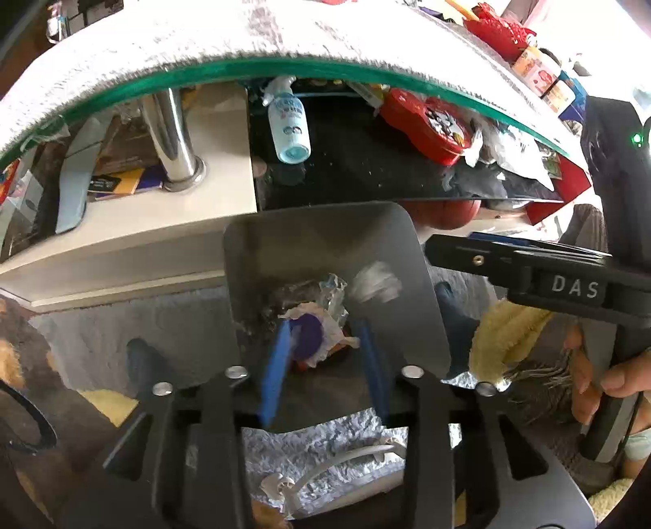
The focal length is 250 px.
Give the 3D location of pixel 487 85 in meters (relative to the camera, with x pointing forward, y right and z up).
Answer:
(0.142, 0.140, 0.153)

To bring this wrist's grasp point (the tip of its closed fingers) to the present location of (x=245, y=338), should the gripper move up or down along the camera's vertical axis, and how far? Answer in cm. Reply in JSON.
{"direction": "down", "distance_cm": 2.4}

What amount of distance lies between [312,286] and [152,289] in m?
0.300

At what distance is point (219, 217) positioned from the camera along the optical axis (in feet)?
0.724

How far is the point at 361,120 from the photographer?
329 mm

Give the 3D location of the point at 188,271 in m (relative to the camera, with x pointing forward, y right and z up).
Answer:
(0.320, -0.196, -0.013)

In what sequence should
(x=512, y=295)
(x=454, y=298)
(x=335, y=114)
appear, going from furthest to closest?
(x=454, y=298) → (x=335, y=114) → (x=512, y=295)

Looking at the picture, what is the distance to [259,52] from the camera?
0.257 ft

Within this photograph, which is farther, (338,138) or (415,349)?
(338,138)

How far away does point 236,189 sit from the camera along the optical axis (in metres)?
0.235

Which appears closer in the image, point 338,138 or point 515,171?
point 338,138

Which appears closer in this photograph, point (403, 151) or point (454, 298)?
point (403, 151)

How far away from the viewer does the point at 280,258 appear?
21.4 cm

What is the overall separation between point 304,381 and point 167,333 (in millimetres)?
303

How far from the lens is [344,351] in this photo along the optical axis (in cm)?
20.1

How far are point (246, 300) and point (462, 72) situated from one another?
10.12 inches

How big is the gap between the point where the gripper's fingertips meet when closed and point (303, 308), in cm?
7.5

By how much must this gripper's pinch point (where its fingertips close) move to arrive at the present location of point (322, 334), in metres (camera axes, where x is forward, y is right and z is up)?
(0.068, -0.003, -0.024)

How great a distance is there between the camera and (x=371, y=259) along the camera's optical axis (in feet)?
0.760

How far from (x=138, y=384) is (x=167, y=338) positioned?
0.108 metres

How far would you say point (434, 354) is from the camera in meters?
0.213

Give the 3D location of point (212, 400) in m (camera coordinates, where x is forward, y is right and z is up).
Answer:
(0.062, -0.034, -0.041)

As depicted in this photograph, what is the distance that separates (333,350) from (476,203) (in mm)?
367

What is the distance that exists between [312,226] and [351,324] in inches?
3.72

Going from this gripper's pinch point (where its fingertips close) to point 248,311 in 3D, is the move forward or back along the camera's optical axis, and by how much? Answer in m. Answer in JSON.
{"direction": "forward", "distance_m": 0.061}

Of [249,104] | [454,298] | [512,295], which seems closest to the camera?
[512,295]

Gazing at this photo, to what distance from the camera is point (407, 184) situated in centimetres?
30.5
